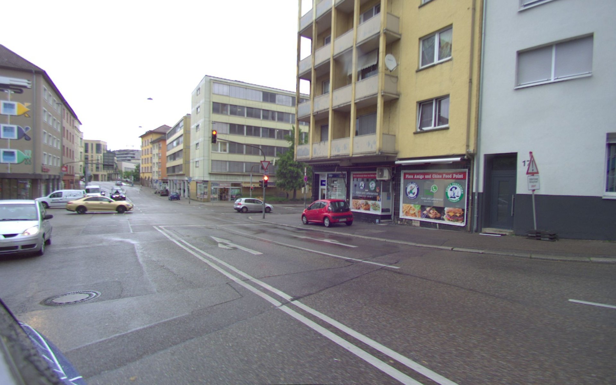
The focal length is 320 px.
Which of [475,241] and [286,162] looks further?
[286,162]

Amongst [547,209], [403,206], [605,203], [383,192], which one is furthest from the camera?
[383,192]

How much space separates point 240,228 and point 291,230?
2.82 metres

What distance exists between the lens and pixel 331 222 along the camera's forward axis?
1676 centimetres

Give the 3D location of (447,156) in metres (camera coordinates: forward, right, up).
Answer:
(14.16, 6.36, 1.50)

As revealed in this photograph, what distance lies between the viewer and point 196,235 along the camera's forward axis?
13552mm

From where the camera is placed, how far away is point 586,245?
946 cm

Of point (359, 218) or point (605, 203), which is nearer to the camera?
point (605, 203)

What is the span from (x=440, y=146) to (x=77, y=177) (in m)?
83.1

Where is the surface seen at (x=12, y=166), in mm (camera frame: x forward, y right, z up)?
(38301, -34806, 2914)

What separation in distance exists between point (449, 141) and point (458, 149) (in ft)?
1.99

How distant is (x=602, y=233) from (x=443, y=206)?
544 cm

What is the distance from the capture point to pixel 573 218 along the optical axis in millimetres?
10675

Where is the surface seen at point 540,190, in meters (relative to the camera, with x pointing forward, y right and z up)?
(11.38, 8.43, 0.04)

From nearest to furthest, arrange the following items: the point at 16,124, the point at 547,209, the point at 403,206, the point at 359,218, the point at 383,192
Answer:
the point at 547,209 → the point at 403,206 → the point at 359,218 → the point at 383,192 → the point at 16,124

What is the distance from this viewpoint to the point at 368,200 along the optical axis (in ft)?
66.6

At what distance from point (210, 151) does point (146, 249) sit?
42.4 m

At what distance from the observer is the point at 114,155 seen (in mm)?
72443

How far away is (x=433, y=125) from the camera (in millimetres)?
14764

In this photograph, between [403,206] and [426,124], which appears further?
[403,206]

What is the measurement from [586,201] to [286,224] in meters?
14.2

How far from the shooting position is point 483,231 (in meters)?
12.9

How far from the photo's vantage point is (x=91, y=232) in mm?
14793
